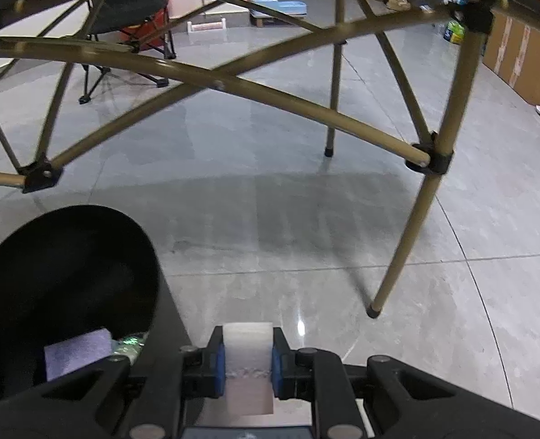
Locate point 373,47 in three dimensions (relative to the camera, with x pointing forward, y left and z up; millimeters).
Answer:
(1473, -525, 873)

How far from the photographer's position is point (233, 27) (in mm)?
1645

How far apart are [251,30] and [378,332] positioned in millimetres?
1653

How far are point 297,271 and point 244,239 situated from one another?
0.120 m

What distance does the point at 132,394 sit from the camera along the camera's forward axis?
7.5cm

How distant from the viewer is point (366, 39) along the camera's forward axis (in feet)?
5.137

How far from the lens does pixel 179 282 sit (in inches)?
22.12

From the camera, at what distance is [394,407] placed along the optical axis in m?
0.061

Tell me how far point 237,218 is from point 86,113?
2.546 ft

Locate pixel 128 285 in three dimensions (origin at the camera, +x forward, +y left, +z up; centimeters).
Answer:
(38.0, 17.3, -7.8)

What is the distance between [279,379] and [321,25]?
202.1 cm

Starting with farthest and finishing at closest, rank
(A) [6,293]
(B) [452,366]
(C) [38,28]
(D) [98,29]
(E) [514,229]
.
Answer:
1. (C) [38,28]
2. (D) [98,29]
3. (E) [514,229]
4. (B) [452,366]
5. (A) [6,293]

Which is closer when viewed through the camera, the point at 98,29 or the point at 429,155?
the point at 429,155

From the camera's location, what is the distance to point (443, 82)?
1241mm

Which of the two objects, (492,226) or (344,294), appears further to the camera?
(492,226)

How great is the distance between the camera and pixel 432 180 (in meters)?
0.313

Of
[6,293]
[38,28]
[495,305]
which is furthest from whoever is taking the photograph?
[38,28]

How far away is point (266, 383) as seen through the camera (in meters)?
0.113

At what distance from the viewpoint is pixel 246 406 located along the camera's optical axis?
11.3 cm

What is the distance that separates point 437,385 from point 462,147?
1.011 m

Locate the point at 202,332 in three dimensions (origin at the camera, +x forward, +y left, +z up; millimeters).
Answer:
(499, 105, -177)

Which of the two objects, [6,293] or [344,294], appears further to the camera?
[344,294]

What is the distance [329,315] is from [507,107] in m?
1.343
